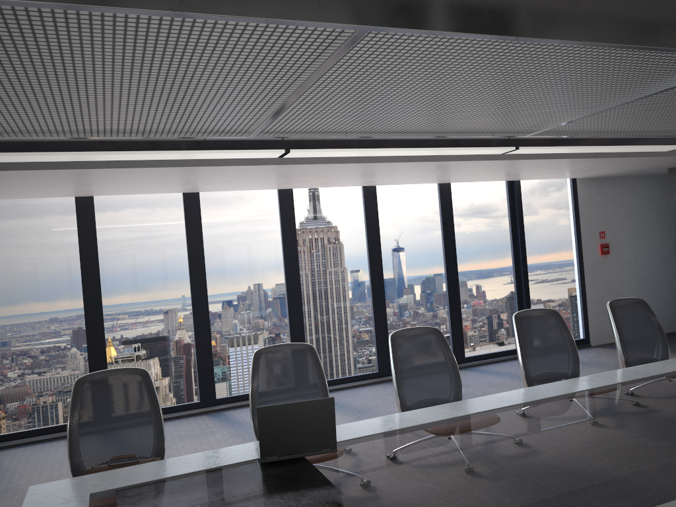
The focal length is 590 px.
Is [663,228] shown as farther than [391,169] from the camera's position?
Yes

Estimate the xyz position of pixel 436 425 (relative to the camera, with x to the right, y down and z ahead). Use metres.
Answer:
(0.53, 0.92, 3.12)

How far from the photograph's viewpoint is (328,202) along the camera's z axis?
295 inches

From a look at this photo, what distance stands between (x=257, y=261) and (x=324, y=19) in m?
5.73

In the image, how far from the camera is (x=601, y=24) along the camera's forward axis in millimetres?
1858

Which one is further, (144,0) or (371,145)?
(371,145)

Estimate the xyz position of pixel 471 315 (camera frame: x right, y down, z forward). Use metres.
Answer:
(1.88, 0.88, 8.22)

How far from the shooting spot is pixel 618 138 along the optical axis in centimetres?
531

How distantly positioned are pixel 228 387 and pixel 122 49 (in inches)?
227

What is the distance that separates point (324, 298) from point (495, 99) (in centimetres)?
510

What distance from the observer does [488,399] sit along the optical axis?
3546 mm

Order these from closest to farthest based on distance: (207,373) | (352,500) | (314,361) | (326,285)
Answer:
(352,500), (314,361), (207,373), (326,285)

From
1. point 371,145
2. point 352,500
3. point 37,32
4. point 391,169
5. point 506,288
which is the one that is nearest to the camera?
point 37,32

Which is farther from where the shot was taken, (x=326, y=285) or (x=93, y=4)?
(x=326, y=285)

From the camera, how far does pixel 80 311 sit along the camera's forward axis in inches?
251

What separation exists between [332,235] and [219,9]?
6.09 meters

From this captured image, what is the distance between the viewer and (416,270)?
792 cm

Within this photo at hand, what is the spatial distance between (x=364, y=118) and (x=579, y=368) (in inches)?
108

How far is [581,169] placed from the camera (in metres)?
7.58

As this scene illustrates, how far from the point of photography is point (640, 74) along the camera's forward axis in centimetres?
234

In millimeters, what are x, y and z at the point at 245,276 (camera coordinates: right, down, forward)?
(-1111, 275, 7064)

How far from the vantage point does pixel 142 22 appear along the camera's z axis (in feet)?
4.79

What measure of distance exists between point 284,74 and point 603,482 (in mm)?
1913
